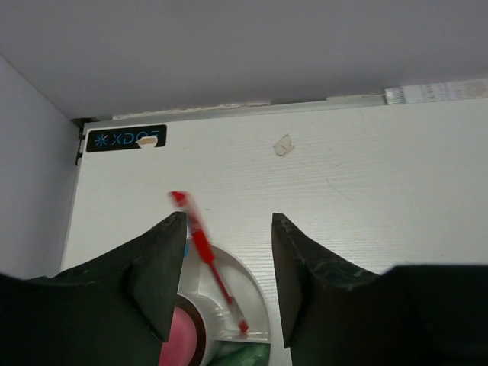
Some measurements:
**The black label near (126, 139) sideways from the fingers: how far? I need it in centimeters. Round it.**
Approximately 15 cm left.

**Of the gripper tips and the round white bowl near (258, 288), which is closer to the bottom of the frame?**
The round white bowl near (258, 288) is closer to the bottom edge than the gripper tips.

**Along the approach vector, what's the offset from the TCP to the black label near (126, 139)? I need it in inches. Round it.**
9 in.

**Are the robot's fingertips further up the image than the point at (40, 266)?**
Yes.

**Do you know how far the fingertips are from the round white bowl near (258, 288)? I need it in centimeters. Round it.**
Estimated at 19 cm.

